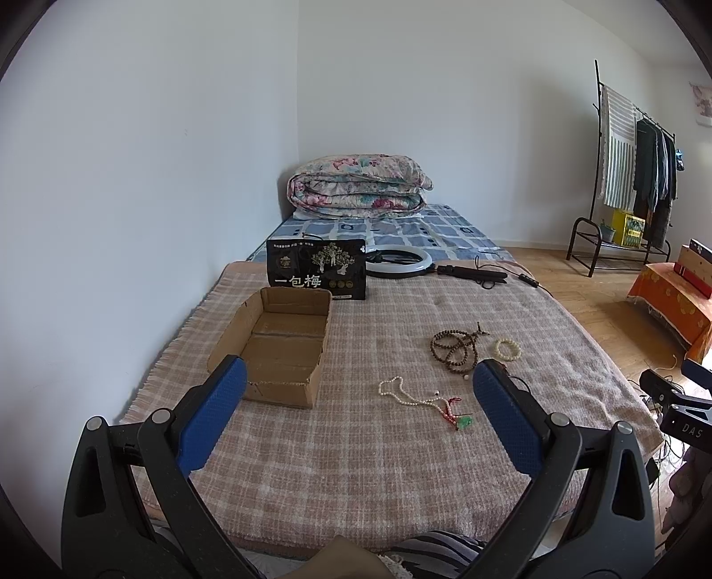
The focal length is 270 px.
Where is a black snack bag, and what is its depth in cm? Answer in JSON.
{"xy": [329, 264], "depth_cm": 63.0}
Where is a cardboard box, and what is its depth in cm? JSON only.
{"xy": [278, 330], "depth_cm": 53.2}
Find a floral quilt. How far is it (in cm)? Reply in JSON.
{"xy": [352, 185], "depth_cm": 134.2}
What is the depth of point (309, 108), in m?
1.548
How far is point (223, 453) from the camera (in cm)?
28.8
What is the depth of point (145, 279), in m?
0.425
